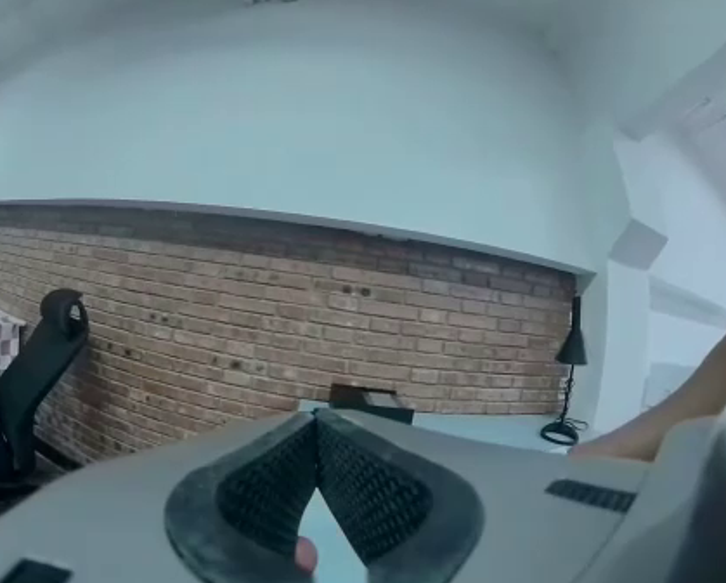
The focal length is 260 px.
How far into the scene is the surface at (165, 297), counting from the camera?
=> 88.5 cm
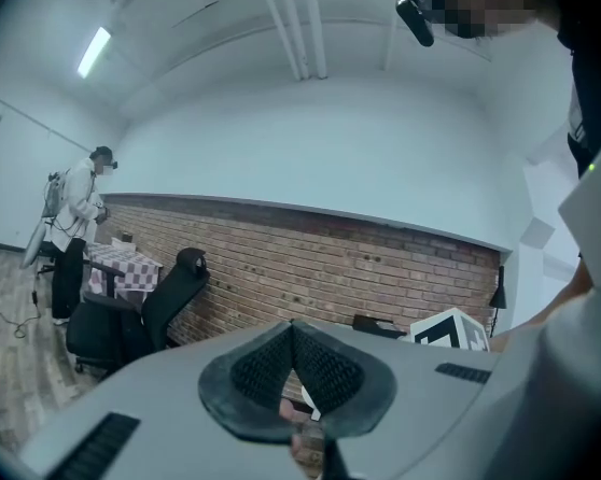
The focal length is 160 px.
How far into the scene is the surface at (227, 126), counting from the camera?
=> 122.9 cm
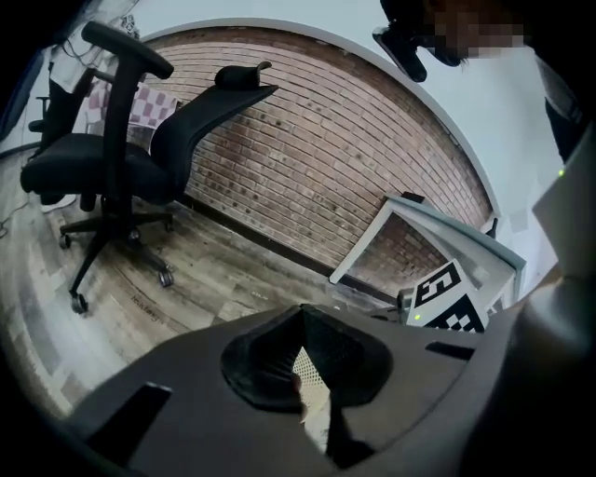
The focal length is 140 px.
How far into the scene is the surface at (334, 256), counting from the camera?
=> 102.6 cm
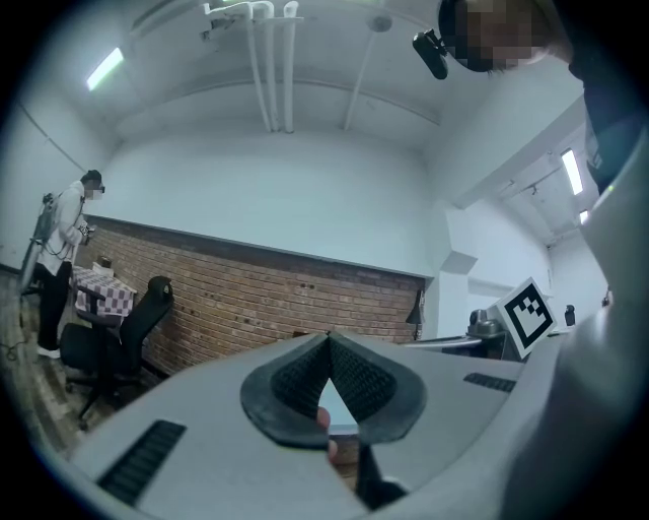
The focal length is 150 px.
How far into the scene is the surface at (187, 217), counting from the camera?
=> 105.8 cm
